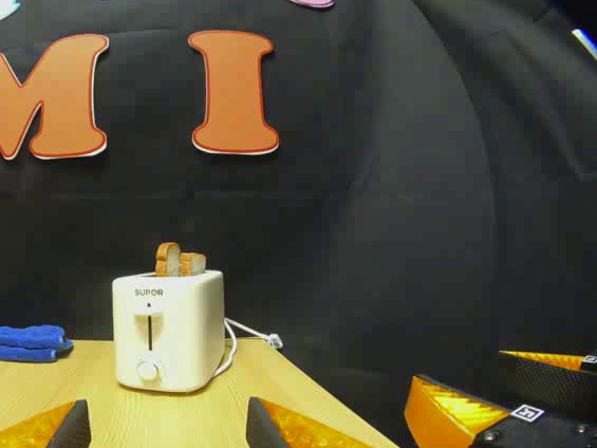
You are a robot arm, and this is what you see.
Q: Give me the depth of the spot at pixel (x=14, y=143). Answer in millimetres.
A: 469 millimetres.
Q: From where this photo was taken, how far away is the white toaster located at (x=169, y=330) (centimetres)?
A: 35.7 centimetres.
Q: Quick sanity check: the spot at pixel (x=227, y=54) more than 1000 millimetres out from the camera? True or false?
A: False.
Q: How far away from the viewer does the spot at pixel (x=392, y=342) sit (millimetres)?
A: 660 millimetres.
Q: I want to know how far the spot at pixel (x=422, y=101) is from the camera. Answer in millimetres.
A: 670 millimetres.
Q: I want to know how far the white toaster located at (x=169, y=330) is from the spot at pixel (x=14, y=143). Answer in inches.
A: 20.6 inches.
